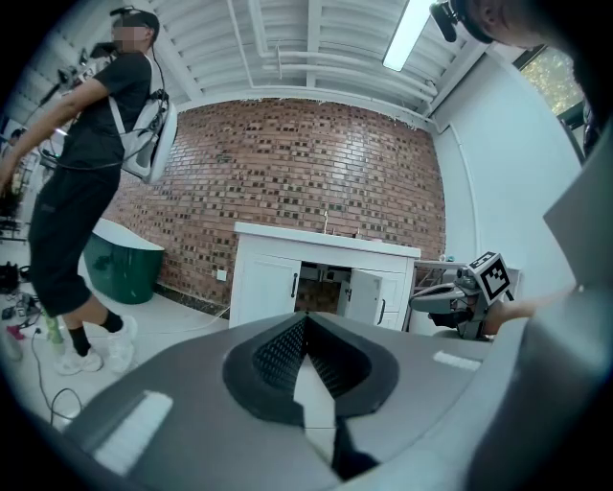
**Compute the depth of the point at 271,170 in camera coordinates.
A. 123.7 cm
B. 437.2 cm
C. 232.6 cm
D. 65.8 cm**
A

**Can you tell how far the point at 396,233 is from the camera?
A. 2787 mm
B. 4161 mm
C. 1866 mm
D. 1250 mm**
D

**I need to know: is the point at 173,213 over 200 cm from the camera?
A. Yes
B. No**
B

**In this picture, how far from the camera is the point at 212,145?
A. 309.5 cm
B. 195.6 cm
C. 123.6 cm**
C

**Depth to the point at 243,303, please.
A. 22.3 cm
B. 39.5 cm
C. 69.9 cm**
C

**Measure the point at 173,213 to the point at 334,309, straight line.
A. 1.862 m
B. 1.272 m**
A

